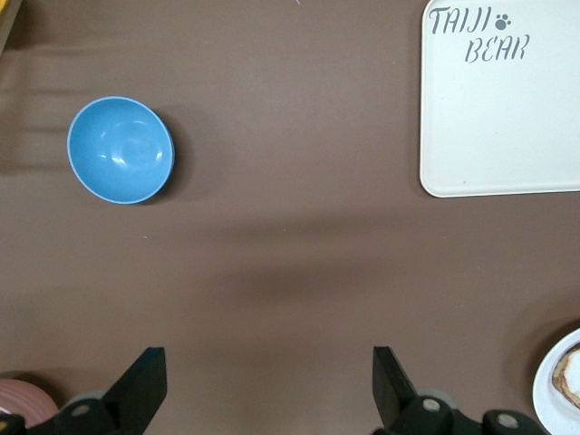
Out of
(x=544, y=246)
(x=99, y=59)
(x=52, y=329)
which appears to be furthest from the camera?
(x=52, y=329)

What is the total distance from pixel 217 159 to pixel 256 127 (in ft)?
0.233

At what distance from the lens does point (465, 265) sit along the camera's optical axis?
523 millimetres

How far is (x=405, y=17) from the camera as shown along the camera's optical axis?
1.505 ft

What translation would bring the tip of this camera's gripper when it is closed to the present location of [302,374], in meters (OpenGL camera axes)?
(0.025, -0.184, -0.398)

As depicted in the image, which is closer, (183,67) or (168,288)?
(183,67)

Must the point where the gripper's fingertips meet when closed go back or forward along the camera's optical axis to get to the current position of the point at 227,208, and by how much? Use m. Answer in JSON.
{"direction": "forward", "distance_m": 0.347}

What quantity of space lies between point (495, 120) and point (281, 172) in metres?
0.305

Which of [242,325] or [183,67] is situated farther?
[242,325]

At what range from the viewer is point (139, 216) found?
1.692 ft

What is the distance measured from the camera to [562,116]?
1.572 feet

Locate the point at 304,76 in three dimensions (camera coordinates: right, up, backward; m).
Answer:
(0.015, 0.197, -0.474)

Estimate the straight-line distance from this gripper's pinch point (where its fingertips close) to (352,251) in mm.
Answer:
371

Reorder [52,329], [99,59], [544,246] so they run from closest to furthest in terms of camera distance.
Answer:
[99,59]
[544,246]
[52,329]

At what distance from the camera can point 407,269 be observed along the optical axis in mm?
526

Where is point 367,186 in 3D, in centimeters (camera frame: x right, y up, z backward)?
(10.7, 5.1, -50.2)

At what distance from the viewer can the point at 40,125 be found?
49.2 cm

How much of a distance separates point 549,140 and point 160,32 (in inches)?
21.80

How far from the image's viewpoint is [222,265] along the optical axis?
529 mm

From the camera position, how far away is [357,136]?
1.604ft

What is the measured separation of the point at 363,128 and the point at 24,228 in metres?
0.523

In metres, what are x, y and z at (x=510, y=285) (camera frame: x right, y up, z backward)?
(0.330, -0.096, -0.528)

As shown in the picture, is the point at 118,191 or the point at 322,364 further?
the point at 322,364

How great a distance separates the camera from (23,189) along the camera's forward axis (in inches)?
20.10

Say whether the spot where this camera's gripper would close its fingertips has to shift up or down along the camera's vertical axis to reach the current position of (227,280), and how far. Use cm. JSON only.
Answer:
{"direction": "down", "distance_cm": 2.7}

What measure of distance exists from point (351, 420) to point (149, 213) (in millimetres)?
465

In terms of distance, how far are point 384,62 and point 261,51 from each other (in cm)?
16.6
